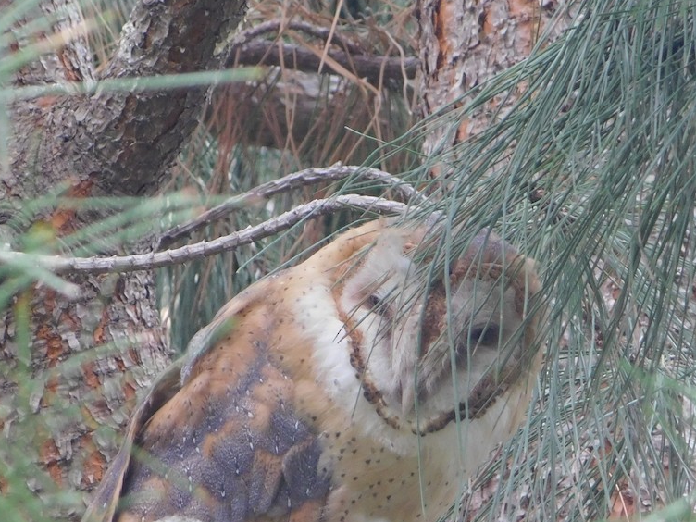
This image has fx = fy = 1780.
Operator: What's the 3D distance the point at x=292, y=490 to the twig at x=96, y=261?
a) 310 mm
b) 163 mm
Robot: a) 310 mm
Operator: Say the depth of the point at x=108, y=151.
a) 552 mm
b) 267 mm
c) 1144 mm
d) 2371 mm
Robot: c) 1144 mm
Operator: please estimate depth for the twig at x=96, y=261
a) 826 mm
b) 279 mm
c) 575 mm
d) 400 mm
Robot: a) 826 mm
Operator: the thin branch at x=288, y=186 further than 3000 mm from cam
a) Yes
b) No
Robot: b) No
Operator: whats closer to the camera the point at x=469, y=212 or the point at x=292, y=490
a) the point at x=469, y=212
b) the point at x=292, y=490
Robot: a) the point at x=469, y=212
